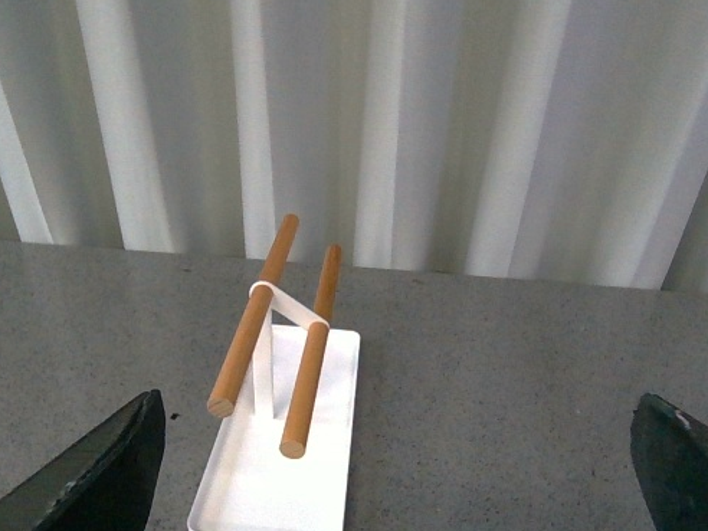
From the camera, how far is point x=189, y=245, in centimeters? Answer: Around 73.9 centimeters.
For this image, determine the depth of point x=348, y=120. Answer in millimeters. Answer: 648 millimeters from the camera.
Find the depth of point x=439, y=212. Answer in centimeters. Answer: It's 70.3 centimeters away.
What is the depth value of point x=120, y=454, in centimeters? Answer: Depth: 7.9 centimeters.
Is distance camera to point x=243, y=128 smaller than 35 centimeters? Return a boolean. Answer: False
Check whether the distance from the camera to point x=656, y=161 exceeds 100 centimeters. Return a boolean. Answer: False
